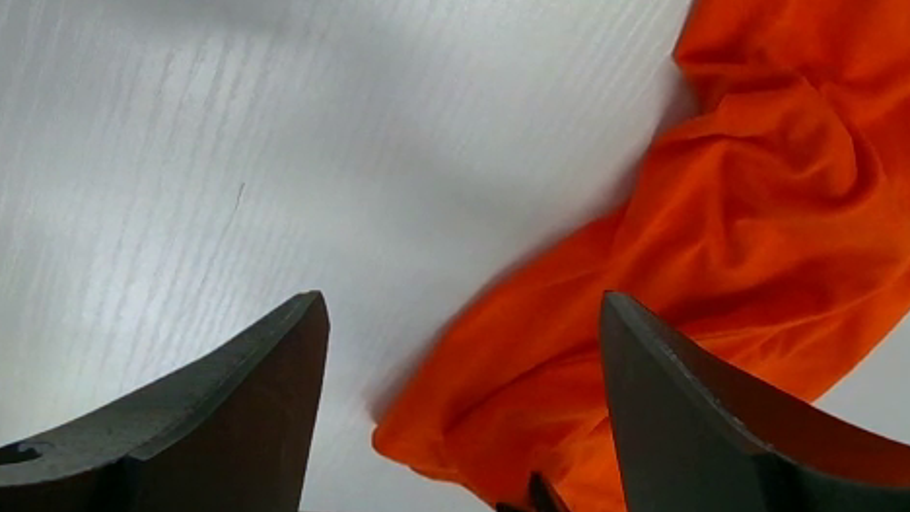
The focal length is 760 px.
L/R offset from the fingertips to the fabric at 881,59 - 14 centimeters right
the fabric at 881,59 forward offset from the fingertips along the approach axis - 11 centimeters
